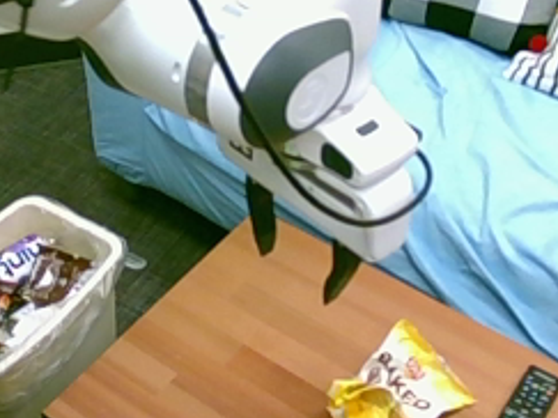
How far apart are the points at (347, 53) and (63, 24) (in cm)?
25.7
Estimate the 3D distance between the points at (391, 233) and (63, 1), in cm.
39.2
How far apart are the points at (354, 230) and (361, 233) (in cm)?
0.8
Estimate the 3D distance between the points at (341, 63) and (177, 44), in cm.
11.0
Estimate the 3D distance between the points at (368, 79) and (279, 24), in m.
0.136
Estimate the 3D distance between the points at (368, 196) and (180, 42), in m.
0.191
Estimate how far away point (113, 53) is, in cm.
62.4
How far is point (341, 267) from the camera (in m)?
0.778
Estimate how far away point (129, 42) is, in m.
0.617
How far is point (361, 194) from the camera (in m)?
0.683
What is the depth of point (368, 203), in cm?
68.2
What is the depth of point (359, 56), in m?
0.654
